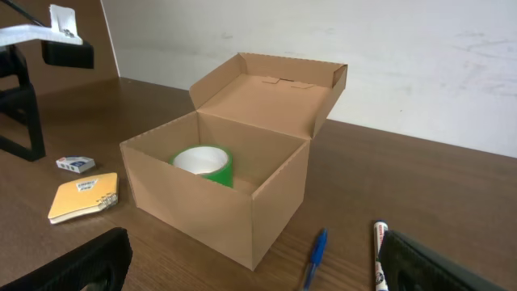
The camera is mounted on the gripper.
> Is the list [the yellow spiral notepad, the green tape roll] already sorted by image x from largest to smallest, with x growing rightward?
No
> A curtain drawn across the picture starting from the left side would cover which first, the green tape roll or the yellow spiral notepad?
The yellow spiral notepad
